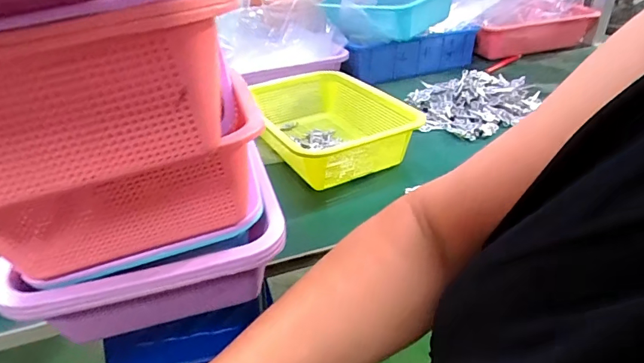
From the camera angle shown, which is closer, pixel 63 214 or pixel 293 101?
pixel 63 214

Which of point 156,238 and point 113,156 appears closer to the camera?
point 113,156

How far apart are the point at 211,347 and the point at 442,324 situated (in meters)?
0.618

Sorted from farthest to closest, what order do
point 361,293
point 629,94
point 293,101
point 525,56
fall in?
point 525,56
point 293,101
point 361,293
point 629,94

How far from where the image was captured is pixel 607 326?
0.520 ft

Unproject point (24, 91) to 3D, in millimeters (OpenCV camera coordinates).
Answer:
(-136, -41, 198)

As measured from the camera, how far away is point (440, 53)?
952 millimetres

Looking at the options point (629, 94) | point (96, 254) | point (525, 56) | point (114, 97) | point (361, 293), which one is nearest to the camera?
point (629, 94)

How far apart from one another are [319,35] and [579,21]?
0.615m

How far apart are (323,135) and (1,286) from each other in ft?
1.483

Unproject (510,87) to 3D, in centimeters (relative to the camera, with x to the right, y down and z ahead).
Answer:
(32.9, -16.4, 75.4)

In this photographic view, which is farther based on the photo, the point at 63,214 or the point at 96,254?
the point at 96,254

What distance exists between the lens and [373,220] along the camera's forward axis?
32.9 cm

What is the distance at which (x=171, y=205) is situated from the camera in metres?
0.305

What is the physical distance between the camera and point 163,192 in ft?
0.973

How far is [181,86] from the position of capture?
0.716 ft

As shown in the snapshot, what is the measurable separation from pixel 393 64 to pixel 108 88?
75.9 cm

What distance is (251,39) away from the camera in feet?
3.096

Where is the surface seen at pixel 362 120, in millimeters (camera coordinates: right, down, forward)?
(65, -98, 691)

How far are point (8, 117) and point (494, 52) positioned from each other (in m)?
0.979

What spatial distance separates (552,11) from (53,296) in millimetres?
1224

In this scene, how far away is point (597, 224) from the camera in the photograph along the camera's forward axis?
18.0 centimetres

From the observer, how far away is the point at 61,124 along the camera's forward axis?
0.695ft
